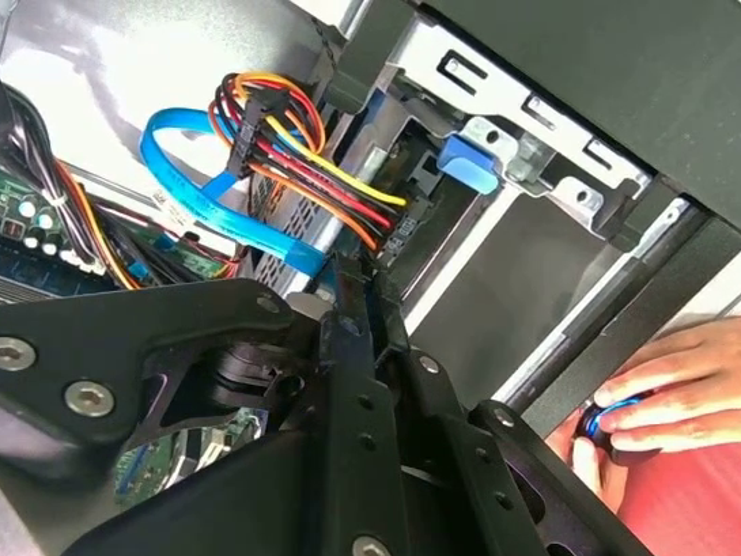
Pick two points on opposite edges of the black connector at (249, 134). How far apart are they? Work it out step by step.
Real span ≈ 2.5 cm
Opposite edges: (228, 171), (275, 90)
Apparent span = √((275 - 228)² + (171 - 90)²) = 94 px
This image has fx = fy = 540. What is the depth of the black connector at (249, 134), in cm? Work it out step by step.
Depth = focal length × real span / apparent span = 540 × 2.5 / 94 = 14.4 cm
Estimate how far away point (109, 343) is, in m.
0.083
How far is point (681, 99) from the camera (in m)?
0.129
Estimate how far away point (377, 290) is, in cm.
14.9
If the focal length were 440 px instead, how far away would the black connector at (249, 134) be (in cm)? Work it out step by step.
Depth = focal length × real span / apparent span = 440 × 2.5 / 94 = 11.7 cm
